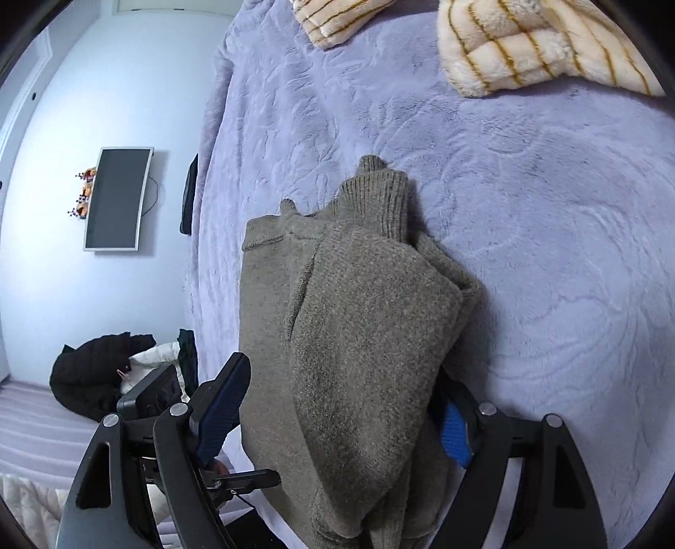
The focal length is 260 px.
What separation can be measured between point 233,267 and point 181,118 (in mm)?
1833

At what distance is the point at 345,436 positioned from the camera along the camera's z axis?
9.5 centimetres

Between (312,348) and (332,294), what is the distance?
0.087 feet

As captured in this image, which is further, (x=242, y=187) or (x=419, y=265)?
(x=242, y=187)

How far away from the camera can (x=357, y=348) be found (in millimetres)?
100

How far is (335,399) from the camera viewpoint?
0.10 m

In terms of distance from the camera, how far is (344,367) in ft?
0.34

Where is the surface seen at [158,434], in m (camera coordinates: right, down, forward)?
(-0.053, 0.045, 0.057)

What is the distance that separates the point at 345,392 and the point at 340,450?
0.089 ft

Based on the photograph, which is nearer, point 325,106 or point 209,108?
point 325,106

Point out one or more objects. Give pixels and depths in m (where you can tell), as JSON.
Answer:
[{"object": "wall-mounted monitor", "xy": [116, 199], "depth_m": 1.164}, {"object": "black jacket", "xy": [93, 380]}, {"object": "sweater", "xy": [363, 330], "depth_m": 0.100}]

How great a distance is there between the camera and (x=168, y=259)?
147.9 cm

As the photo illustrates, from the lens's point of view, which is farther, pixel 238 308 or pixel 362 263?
pixel 238 308

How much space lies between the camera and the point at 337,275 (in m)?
0.11

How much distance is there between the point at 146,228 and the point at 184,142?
0.68m

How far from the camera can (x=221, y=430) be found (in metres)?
0.07

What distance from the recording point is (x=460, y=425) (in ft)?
0.23

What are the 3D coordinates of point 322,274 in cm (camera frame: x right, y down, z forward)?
(-0.4, -0.6, 11.9)
